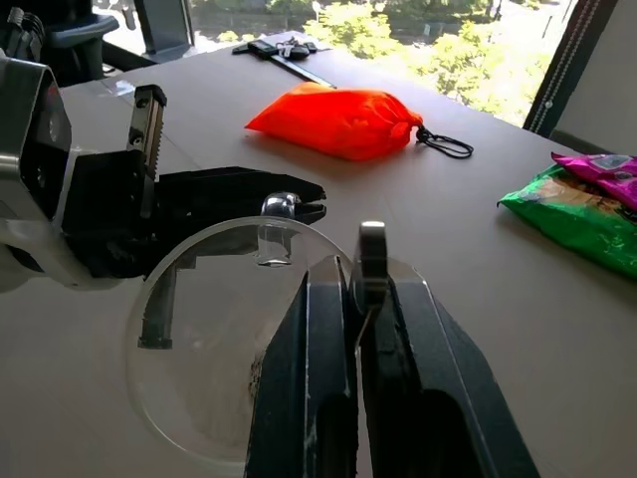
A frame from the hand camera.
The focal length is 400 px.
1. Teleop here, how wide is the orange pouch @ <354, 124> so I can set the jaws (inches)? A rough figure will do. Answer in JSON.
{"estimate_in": 3}
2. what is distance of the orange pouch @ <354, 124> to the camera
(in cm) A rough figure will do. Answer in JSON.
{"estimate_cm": 45}
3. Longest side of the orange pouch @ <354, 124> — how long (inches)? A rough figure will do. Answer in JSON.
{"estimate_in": 7}
